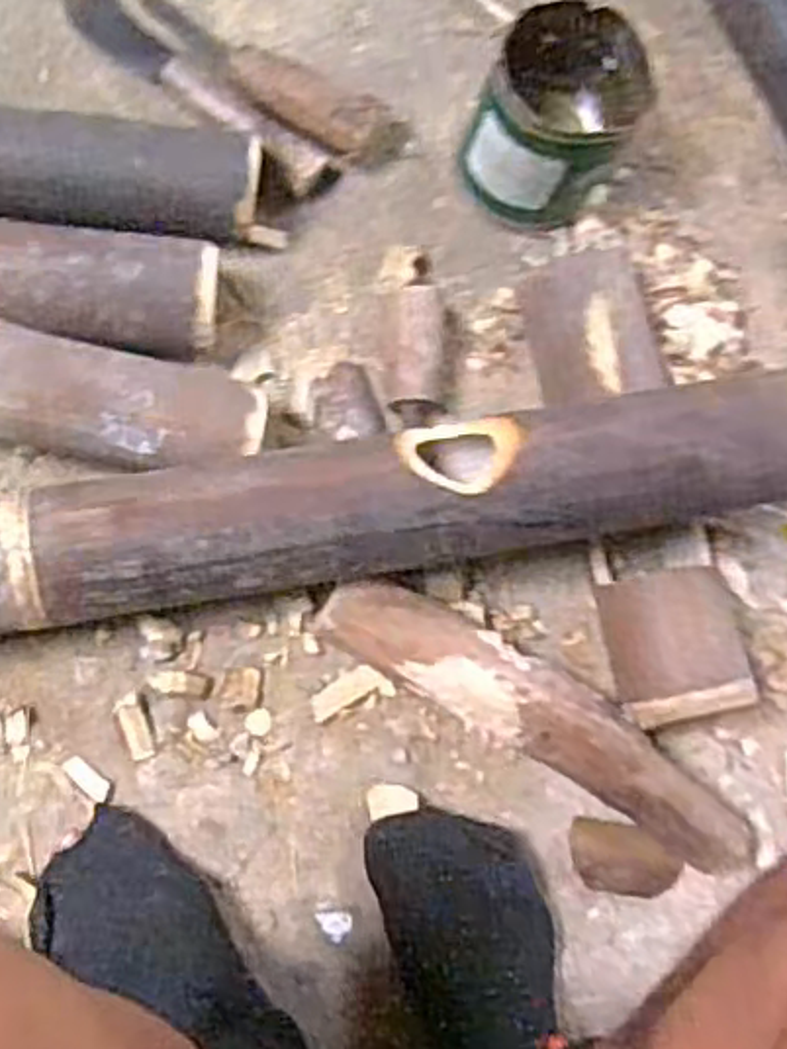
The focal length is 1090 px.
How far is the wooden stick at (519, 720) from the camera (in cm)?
68.4
